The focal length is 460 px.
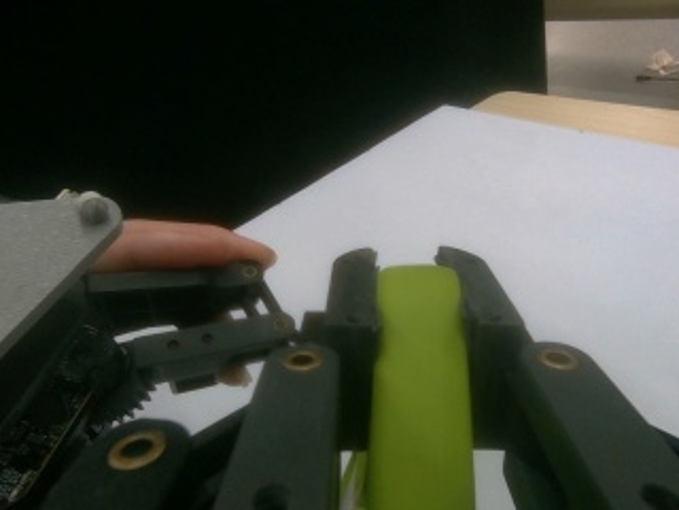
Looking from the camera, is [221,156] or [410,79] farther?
[410,79]

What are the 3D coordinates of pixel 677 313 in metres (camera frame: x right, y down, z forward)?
(0.186, 0.032, 0.242)

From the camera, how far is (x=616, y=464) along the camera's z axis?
0.053 m

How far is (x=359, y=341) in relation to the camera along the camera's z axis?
0.271 feet

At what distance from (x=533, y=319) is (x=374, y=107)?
0.933 m

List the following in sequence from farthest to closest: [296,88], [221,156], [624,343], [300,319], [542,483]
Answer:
[296,88] → [221,156] → [300,319] → [624,343] → [542,483]

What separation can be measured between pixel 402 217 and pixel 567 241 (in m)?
0.142

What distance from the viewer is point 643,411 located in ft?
0.683

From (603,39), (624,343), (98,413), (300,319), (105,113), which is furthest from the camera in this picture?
(603,39)

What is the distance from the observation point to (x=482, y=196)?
39.3 cm

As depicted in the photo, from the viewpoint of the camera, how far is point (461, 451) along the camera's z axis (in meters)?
0.072

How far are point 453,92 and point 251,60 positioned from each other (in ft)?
2.144

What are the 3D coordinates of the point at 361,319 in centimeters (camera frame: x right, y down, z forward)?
(0.4, 1.2, 8.4)

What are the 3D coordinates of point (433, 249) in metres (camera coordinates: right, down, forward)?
(0.074, -0.004, 0.358)

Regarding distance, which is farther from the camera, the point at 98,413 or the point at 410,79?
the point at 410,79

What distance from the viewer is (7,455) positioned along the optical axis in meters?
0.114

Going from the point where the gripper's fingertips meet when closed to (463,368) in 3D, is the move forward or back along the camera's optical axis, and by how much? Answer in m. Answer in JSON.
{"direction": "back", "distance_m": 0.030}

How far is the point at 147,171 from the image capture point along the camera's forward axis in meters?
0.786

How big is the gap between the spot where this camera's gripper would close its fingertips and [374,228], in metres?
0.299

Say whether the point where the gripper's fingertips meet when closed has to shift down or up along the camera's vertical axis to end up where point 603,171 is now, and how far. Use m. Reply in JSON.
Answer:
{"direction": "up", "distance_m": 0.075}

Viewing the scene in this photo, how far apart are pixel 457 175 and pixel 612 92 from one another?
5.790 ft

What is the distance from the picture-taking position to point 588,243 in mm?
307

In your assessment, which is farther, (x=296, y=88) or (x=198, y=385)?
(x=296, y=88)

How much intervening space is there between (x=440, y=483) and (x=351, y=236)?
34.6 cm

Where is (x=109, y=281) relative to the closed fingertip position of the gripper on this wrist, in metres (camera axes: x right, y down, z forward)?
(-0.083, 0.001, 0.029)

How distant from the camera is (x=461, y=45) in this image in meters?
1.285

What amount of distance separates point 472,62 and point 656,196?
3.797ft
